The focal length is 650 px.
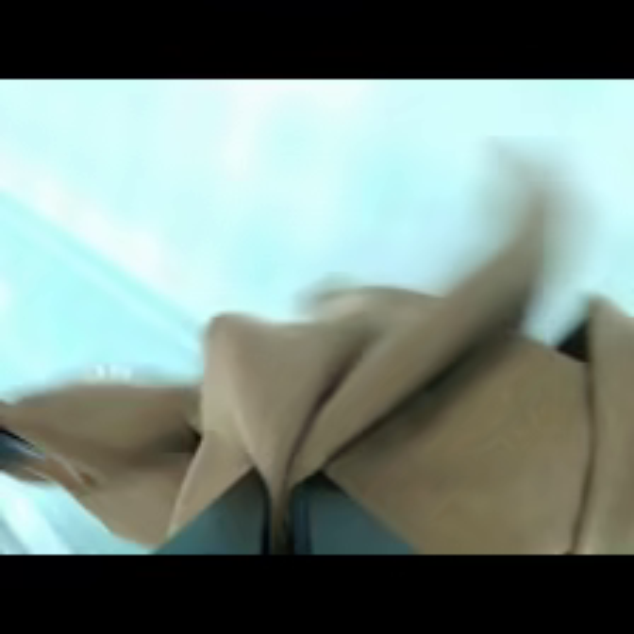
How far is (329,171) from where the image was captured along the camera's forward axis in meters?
0.410

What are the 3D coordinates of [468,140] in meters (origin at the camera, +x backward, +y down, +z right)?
(-0.353, -0.115, 0.105)

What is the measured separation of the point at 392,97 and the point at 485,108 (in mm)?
59

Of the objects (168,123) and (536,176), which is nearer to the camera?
(536,176)

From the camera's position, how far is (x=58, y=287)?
2.061 feet

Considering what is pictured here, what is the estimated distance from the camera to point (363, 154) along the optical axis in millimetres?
393

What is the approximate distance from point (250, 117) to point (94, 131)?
6.97 inches

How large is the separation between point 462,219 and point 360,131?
8.9 cm

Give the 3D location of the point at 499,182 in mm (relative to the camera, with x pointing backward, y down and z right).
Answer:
(-342, -89, 118)

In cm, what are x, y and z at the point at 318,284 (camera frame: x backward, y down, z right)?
(-42.2, -4.4, 2.8)

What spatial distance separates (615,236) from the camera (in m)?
0.307

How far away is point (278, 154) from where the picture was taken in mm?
438

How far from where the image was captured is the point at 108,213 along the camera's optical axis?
0.562 meters

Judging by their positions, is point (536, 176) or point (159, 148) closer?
point (536, 176)

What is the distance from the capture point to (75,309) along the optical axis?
0.614 metres

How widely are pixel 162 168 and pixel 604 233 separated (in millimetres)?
330

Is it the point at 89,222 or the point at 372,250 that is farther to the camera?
the point at 89,222

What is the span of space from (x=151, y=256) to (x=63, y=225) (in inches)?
5.27

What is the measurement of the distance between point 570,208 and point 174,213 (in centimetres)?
29.7

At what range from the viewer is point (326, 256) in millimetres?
417

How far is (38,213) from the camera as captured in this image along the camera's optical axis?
636 millimetres
